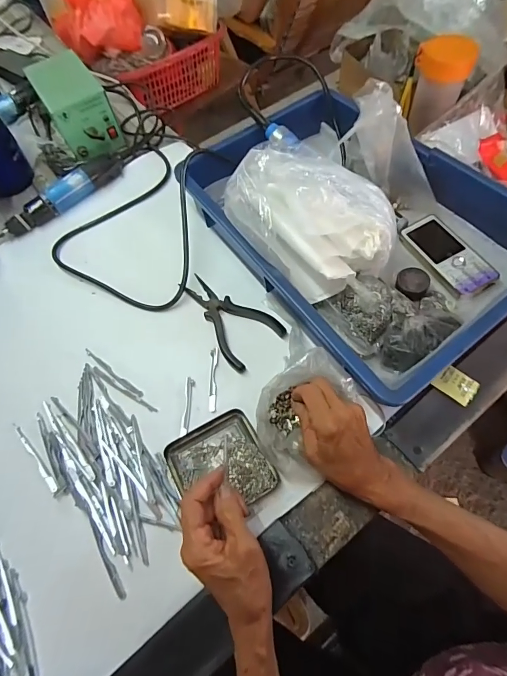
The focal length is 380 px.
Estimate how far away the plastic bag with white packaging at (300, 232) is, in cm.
44.3
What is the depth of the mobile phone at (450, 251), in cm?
47.7
